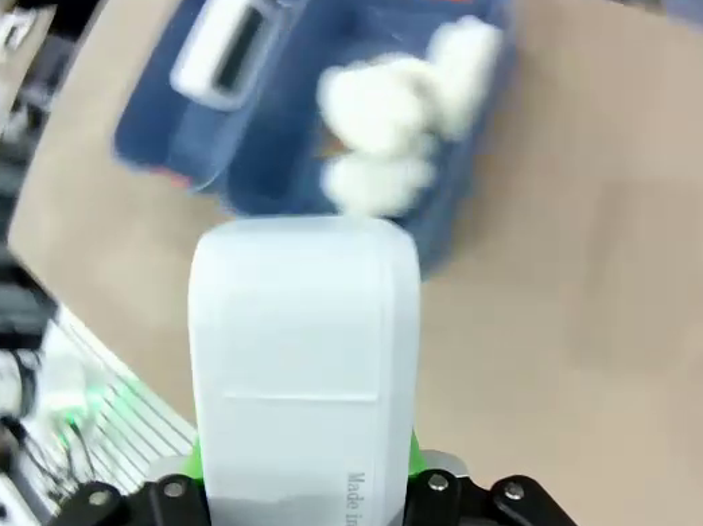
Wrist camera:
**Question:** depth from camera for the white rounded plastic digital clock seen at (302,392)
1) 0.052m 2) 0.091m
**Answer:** 2

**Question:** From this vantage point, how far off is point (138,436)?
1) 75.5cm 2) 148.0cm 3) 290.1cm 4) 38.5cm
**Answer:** 1

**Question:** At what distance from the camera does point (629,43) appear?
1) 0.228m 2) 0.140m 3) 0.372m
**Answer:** 3

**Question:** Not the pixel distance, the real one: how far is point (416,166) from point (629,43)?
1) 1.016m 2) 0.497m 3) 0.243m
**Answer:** 3

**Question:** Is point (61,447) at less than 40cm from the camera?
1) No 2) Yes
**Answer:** 1

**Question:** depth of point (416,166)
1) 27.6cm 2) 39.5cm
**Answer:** 2

